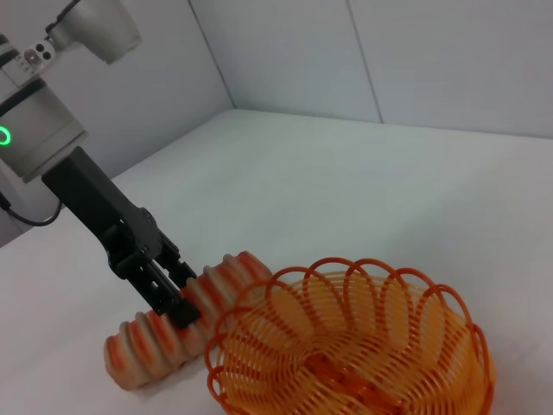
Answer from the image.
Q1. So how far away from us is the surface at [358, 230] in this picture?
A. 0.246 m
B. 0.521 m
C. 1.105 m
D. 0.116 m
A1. B

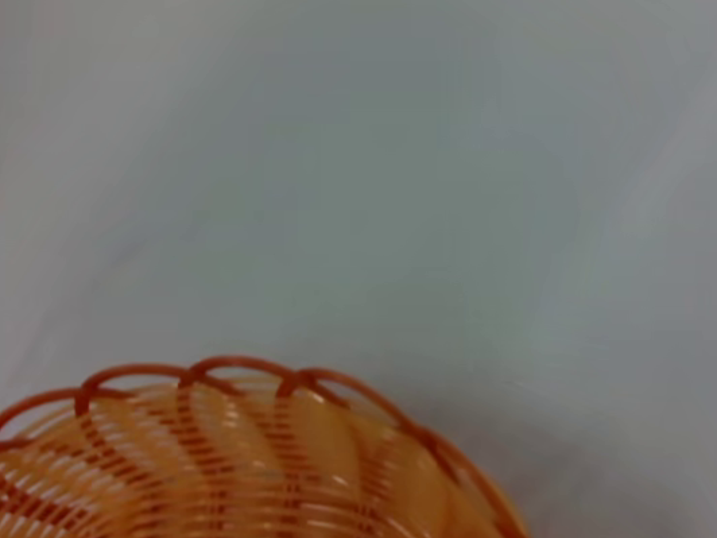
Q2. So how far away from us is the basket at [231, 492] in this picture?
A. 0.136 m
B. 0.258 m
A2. B

